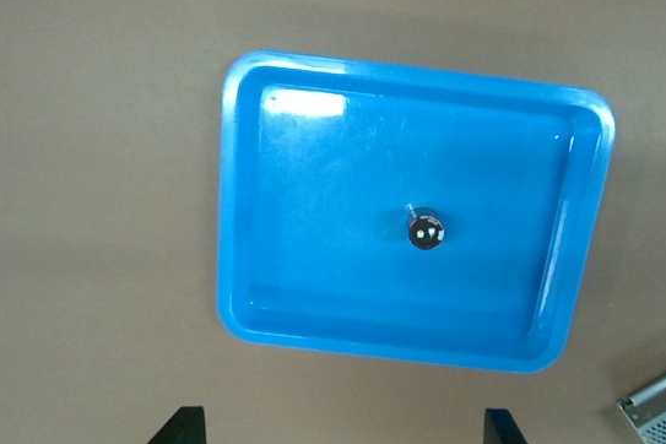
| the blue tray @ (384, 336) L/R | right |
| offset to the capacitor @ (424, 228), gripper frame | right 53 mm, up 63 mm, forward 249 mm |
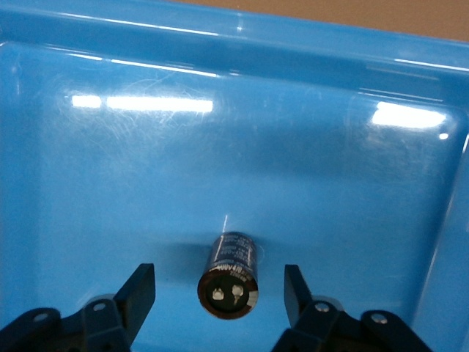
| offset to the little capacitor @ (228, 276), gripper frame | right 6 mm, up 18 mm, back 26 mm |
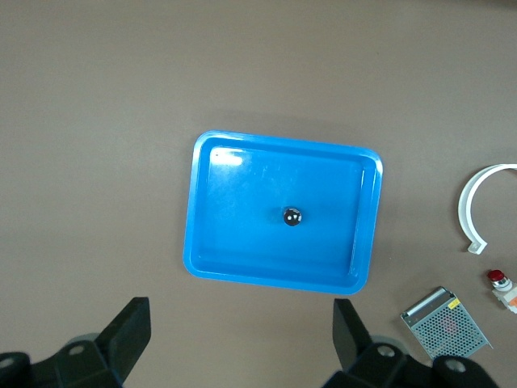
| offset to the tray @ (198, 210), gripper frame | left 104 mm, up 3 mm, forward 406 mm |
